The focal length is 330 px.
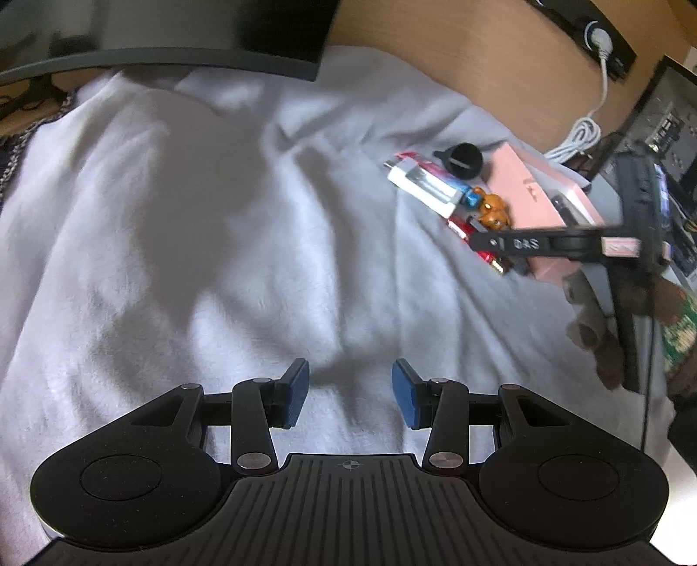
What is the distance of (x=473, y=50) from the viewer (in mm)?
353

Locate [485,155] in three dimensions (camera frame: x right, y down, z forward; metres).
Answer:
(0.207, -0.200, 0.434)

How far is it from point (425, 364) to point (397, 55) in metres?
0.396

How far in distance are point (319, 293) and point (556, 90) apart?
540 millimetres

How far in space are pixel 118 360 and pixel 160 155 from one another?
13.8cm

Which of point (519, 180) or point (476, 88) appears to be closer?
point (519, 180)

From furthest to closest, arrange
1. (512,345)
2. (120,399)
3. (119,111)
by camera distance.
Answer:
(512,345), (119,111), (120,399)

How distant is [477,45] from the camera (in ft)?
1.133

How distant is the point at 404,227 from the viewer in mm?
290

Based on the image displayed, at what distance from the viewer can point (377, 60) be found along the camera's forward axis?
0.318m

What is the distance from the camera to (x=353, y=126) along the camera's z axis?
345 mm

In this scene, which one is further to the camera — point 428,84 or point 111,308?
point 428,84

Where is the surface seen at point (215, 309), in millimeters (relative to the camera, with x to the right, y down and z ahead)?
(-77, 12, 180)

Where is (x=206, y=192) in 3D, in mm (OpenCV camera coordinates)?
(-102, -70, 214)

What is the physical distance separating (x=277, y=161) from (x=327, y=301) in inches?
5.82

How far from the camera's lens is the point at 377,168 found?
0.338 m

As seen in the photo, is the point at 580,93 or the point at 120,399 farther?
the point at 580,93

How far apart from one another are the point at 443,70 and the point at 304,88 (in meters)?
0.223

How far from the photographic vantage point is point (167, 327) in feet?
0.522

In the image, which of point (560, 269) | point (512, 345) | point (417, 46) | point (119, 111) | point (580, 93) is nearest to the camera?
point (119, 111)

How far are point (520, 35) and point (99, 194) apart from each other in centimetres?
54.7

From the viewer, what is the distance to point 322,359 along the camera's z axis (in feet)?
0.617

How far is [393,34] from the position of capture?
0.332 metres
